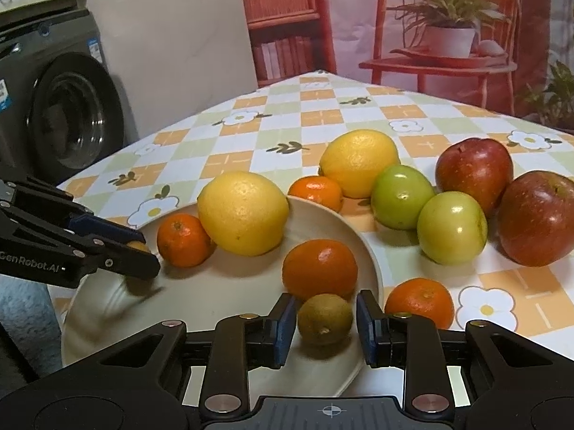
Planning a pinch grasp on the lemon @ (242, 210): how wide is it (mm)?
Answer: The lemon @ (242, 210) measures 60 mm across.
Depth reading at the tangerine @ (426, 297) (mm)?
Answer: The tangerine @ (426, 297) is at a depth of 167 mm.
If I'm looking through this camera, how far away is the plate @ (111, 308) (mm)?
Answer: The distance from the camera to the plate @ (111, 308) comes out to 203 mm.
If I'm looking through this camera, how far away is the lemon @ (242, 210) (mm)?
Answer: Along the camera's viewing axis, the lemon @ (242, 210) is 213 mm out.
